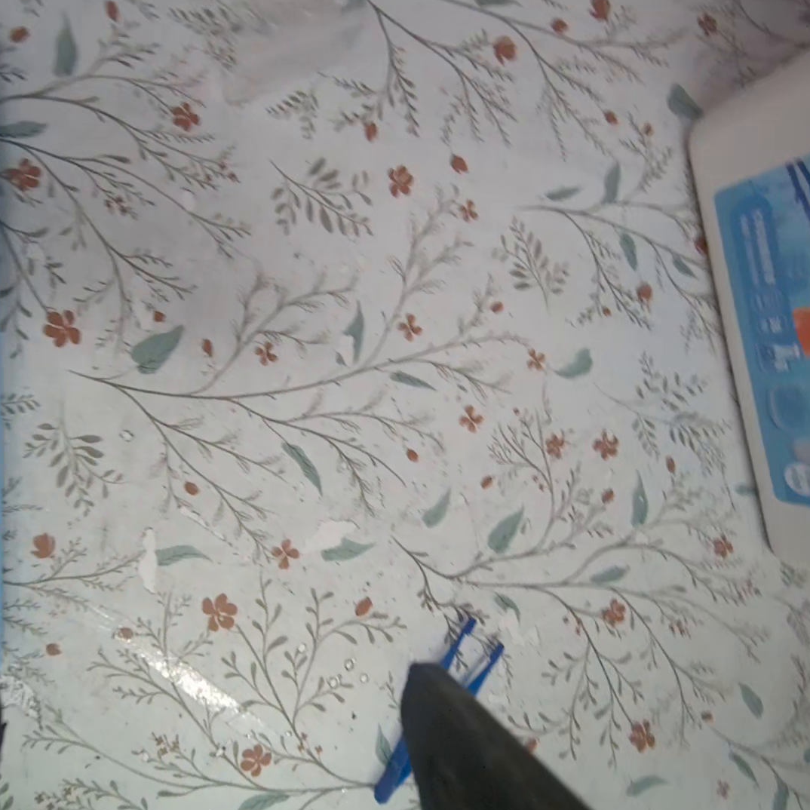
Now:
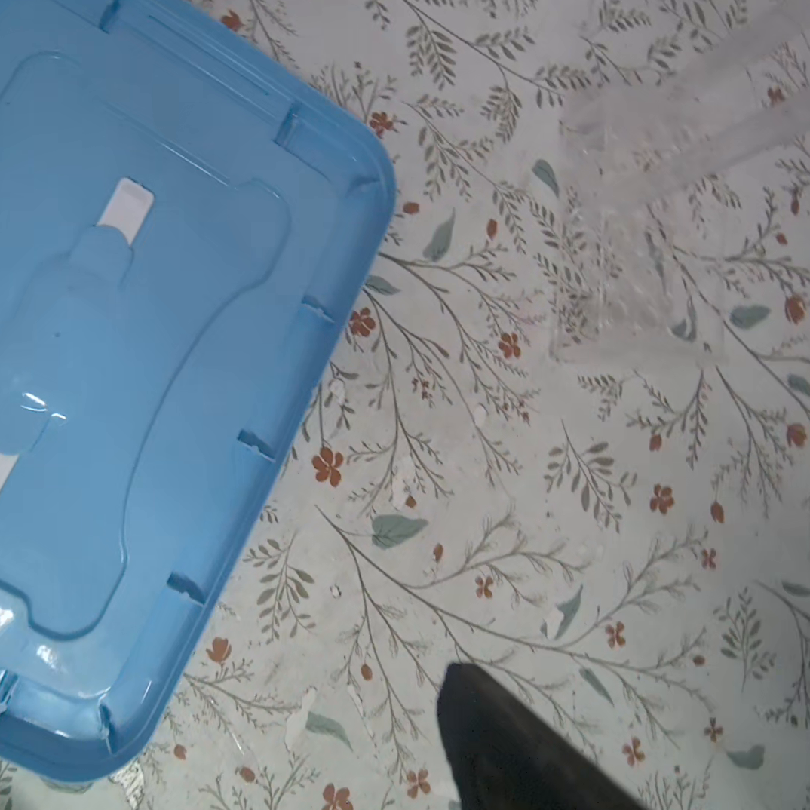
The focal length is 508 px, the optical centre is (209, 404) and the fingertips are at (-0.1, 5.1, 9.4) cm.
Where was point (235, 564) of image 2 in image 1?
[14, 464]
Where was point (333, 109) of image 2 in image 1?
out of view
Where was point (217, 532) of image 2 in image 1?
out of view
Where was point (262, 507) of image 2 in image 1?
[14, 400]
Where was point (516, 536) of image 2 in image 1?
[276, 292]
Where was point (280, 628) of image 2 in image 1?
[91, 496]
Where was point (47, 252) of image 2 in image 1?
out of view
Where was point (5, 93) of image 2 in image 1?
out of view
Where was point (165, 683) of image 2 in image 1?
out of view
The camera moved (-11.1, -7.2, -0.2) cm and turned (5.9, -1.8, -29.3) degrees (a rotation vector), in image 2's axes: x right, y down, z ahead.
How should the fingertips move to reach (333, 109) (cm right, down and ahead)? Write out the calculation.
In image 1: out of view, so can't triangulate
Depth ≈ 26.3 cm
Right of the camera ≈ 6.5 cm
Down from the camera ≈ -14.4 cm
From the fingertips = (right, down, depth) − fingertips = (6.5, -14.4, 26.3) − (-0.1, 5.1, 9.4) = (6.6, -19.5, 16.9) cm
Would the fingertips close on that exact spot? no
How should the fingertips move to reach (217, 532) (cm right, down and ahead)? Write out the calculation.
In image 1: out of view, so can't triangulate
Depth ≈ 25.3 cm
Right of the camera ≈ 0.4 cm
Down from the camera ≈ 5.9 cm
From the fingertips = (right, down, depth) − fingertips = (0.4, 5.9, 25.3) − (-0.1, 5.1, 9.4) = (0.5, 0.8, 15.9) cm
Would the fingertips close on that exact spot? no
